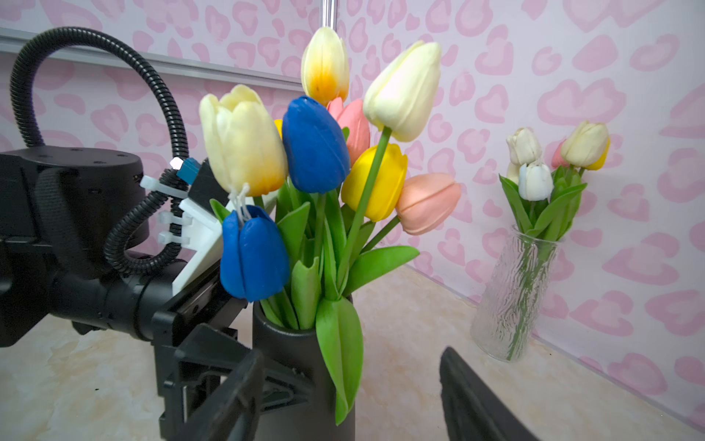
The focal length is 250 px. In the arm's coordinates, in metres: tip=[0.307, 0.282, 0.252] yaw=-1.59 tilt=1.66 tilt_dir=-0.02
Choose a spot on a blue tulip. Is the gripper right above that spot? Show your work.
Blue tulip: at (312, 133)
Going straight down, the gripper lands: below the picture
Offset right in the picture ≈ -0.021 m
Offset up in the picture ≈ 0.050 m
Picture right, in the arm's axes = (cos(yaw), sin(yaw)) = (cos(-1.59), sin(-1.59)) = (-0.019, -1.000)
Picture up, in the arm's axes = (-sin(yaw), cos(yaw)) = (1.000, -0.019)
Move = offset right * picture right + offset up * picture up = -0.021 * (-0.019, -1.000) + 0.050 * (1.000, -0.019) = (0.050, 0.020) m
Target = tip + move = (0.307, 0.282) + (0.050, 0.020) = (0.357, 0.302) m
Length of the move = sqrt(0.050^2 + 0.020^2) = 0.054 m
Lined up (within 0.02 m)? 0.054 >= 0.02, so no
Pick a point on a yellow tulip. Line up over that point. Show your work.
Yellow tulip: at (395, 161)
Going straight down, the gripper lands: below the picture
Offset right in the picture ≈ 0.024 m
Offset up in the picture ≈ 0.073 m
Picture right, in the arm's axes = (cos(yaw), sin(yaw)) = (cos(-1.59), sin(-1.59)) = (-0.019, -1.000)
Picture up, in the arm's axes = (-sin(yaw), cos(yaw)) = (1.000, -0.019)
Move = offset right * picture right + offset up * picture up = 0.024 * (-0.019, -1.000) + 0.073 * (1.000, -0.019) = (0.073, -0.025) m
Target = tip + move = (0.307, 0.282) + (0.073, -0.025) = (0.380, 0.257) m
Length of the move = sqrt(0.073^2 + (-0.025)^2) = 0.077 m
Lined up to begin with (within 0.02 m)? 0.077 >= 0.02, so no
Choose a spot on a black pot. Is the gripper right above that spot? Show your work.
Black pot: at (307, 421)
Going straight down, the gripper lands: below the picture
Offset right in the picture ≈ -0.022 m
Offset up in the picture ≈ 0.039 m
Picture right, in the arm's axes = (cos(yaw), sin(yaw)) = (cos(-1.59), sin(-1.59)) = (-0.019, -1.000)
Picture up, in the arm's axes = (-sin(yaw), cos(yaw)) = (1.000, -0.019)
Move = offset right * picture right + offset up * picture up = -0.022 * (-0.019, -1.000) + 0.039 * (1.000, -0.019) = (0.039, 0.021) m
Target = tip + move = (0.307, 0.282) + (0.039, 0.021) = (0.346, 0.303) m
Length of the move = sqrt(0.039^2 + 0.021^2) = 0.044 m
Lined up (within 0.02 m)? 0.044 >= 0.02, so no
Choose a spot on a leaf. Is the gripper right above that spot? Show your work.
Leaf: at (378, 261)
Going straight down, the gripper lands: below the picture
Offset right in the picture ≈ 0.020 m
Offset up in the picture ≈ 0.070 m
Picture right, in the arm's axes = (cos(yaw), sin(yaw)) = (cos(-1.59), sin(-1.59)) = (-0.019, -1.000)
Picture up, in the arm's axes = (-sin(yaw), cos(yaw)) = (1.000, -0.019)
Move = offset right * picture right + offset up * picture up = 0.020 * (-0.019, -1.000) + 0.070 * (1.000, -0.019) = (0.070, -0.021) m
Target = tip + move = (0.307, 0.282) + (0.070, -0.021) = (0.377, 0.261) m
Length of the move = sqrt(0.070^2 + (-0.021)^2) = 0.073 m
Lined up (within 0.02 m)? 0.073 >= 0.02, so no
